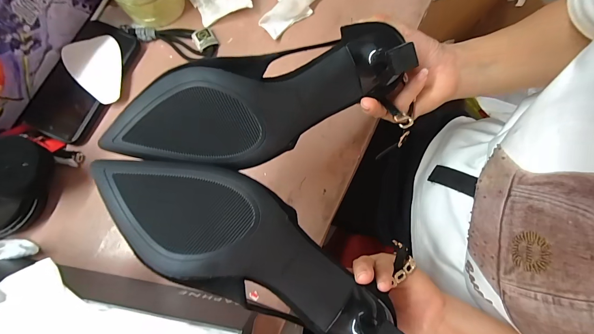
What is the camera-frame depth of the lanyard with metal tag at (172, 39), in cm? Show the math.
Opposite edges: (120, 29), (213, 33)
Actual size parallel to the image plane ≈ 12.6 cm
Size in the image = √((213 - 120)² + (33 - 29)²) = 93 px
Focal length ≈ 280 px
Distance = focal length · actual size / size in the image = 280 · 12.6 / 93 = 37.9 cm
